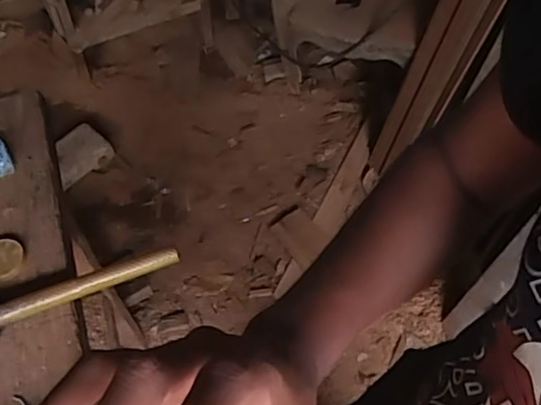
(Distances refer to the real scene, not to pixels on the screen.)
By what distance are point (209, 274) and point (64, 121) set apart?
0.608 metres

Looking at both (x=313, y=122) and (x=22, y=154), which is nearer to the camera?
(x=22, y=154)

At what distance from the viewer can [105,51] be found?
1837mm

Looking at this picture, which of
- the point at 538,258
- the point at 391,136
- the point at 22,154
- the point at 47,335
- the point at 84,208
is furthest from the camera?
the point at 391,136

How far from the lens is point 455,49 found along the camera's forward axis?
145.8 centimetres

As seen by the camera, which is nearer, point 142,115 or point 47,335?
point 47,335

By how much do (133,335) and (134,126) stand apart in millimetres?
771

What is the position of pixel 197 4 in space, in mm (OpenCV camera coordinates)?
(-238, -648, 1833)

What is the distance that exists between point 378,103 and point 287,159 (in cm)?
43.5

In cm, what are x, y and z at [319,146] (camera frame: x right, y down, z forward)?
(15.7, -18.0, 179.4)

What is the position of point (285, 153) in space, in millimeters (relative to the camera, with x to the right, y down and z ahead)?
(46, -157, 1787)

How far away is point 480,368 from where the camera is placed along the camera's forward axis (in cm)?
30.6

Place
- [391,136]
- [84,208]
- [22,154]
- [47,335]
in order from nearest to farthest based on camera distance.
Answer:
[47,335] → [22,154] → [84,208] → [391,136]

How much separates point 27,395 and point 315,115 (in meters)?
1.347

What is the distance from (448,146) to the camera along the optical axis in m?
0.404

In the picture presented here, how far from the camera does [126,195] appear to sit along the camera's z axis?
1.670 metres

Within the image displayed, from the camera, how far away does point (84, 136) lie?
1636 mm

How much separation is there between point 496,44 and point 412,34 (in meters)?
0.222

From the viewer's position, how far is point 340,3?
1.647 meters

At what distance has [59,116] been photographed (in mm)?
1595

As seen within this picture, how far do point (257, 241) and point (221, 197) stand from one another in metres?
0.196

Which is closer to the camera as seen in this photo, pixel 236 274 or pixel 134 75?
pixel 236 274

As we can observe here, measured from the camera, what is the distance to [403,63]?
157.7cm
